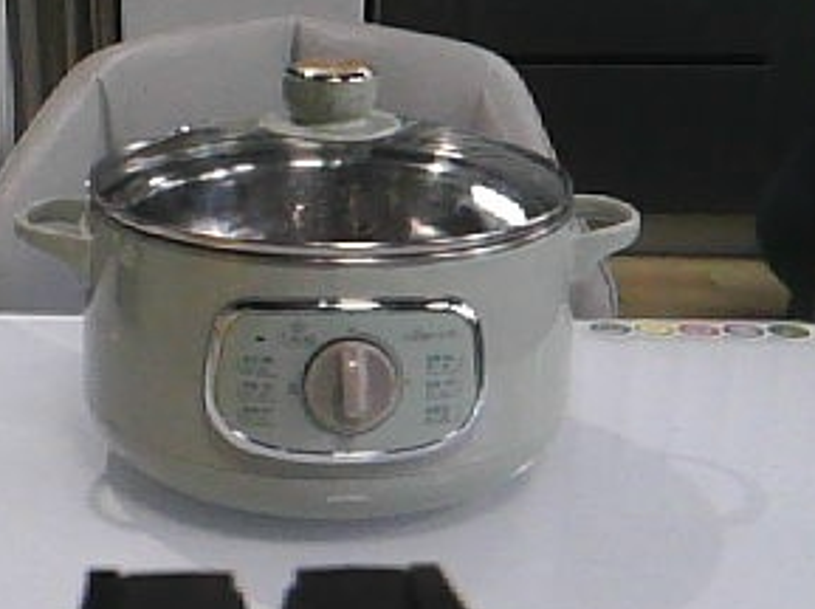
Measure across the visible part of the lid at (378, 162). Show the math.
Actual span: about 22.4 cm
Edge pixels: (100, 162), (551, 162)
Span in pixels = 551 - 100 = 451 px
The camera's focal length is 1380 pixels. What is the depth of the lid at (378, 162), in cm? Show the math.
Distance from the camera = focal length * actual span / span in pixels = 1380 * 22.4 / 451 = 68.5 cm
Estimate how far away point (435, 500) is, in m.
0.626
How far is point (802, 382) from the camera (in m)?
0.816
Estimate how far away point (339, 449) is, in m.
0.593
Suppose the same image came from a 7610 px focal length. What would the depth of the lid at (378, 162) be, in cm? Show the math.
Distance from the camera = focal length * actual span / span in pixels = 7610 * 22.4 / 451 = 378.0 cm
